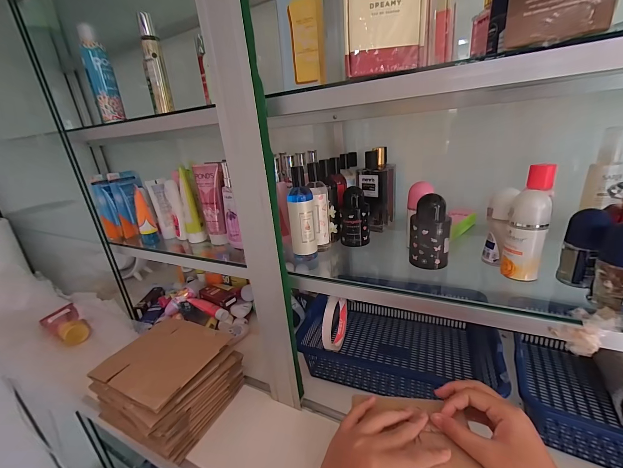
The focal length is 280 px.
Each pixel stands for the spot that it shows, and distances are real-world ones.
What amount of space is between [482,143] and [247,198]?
439 millimetres

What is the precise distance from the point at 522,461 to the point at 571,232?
0.244 meters

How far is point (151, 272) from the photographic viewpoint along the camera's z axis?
105.8 centimetres

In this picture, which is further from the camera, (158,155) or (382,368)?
(158,155)

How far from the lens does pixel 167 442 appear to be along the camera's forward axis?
1.327ft

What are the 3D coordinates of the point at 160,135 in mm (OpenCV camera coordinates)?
(-668, -438, 1226)

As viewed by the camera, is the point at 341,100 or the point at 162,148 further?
the point at 162,148

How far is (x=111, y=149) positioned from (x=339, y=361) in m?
1.151

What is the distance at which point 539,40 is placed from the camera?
0.214 metres

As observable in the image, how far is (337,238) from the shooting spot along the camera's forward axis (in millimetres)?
513

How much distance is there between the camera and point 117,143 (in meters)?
1.079

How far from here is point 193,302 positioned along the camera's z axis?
724 millimetres

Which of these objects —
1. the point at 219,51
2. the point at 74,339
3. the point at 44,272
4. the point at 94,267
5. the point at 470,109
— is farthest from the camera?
the point at 94,267

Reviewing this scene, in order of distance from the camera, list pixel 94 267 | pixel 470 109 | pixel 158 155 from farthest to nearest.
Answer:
pixel 158 155 > pixel 94 267 > pixel 470 109

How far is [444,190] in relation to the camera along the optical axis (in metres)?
0.578

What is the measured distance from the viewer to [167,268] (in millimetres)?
1100

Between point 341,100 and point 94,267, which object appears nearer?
point 341,100

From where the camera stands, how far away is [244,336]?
646 mm

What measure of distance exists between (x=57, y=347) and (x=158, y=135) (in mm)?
868

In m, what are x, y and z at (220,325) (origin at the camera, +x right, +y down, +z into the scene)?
(-0.224, 0.227, 0.685)

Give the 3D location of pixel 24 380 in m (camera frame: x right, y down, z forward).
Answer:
(-0.783, 0.398, 0.754)

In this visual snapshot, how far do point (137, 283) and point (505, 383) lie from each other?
3.644 ft

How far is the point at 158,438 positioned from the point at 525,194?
581 millimetres
